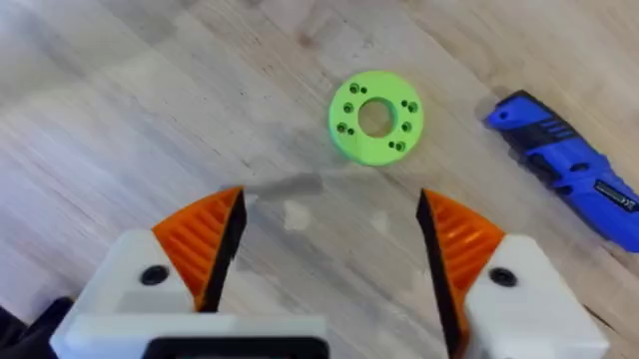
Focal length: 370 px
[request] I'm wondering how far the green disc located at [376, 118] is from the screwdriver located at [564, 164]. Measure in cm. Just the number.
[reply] 17.5
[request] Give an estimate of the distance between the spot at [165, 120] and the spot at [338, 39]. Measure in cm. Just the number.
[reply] 18.2
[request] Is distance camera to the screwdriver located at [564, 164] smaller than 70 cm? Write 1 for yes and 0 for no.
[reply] 1
